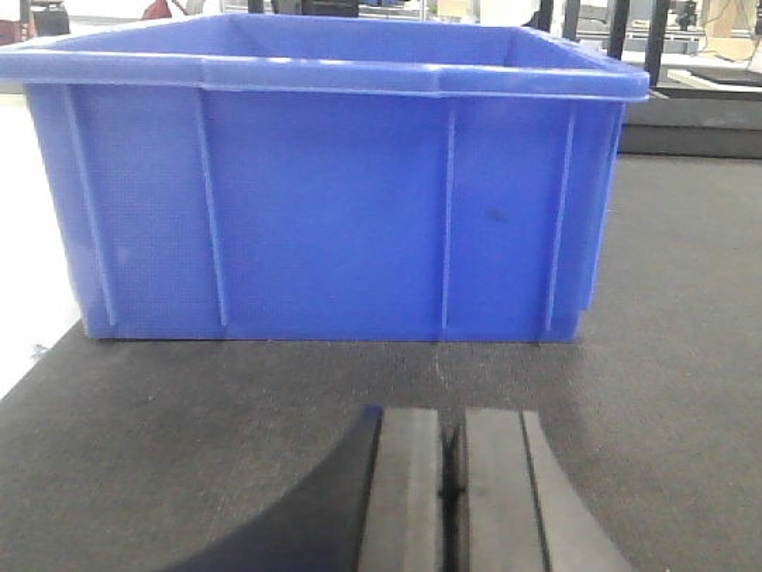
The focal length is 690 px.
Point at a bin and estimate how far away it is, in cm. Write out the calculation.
Location: (338, 197)
Edges: (47, 174), (612, 178)
Apparent size = √((612 − 47)² + (178 − 174)²) = 565 px
Real size ≈ 31.5 cm
Depth = focal length × real size ÷ apparent size = 690 × 31.5 ÷ 565 = 38.5 cm
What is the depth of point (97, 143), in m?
0.375
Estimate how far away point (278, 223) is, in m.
0.403
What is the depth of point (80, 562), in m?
0.276
